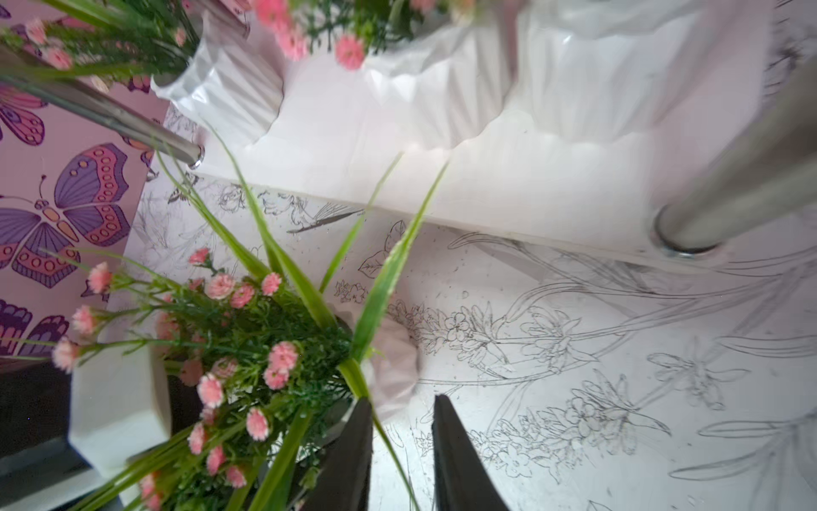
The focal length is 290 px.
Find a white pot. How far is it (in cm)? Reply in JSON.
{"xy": [225, 91], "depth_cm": 26.4}
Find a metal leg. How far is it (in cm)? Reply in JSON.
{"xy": [699, 219], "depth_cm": 12.1}
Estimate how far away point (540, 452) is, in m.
0.20
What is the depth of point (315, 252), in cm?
33.1
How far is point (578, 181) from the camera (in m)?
0.17
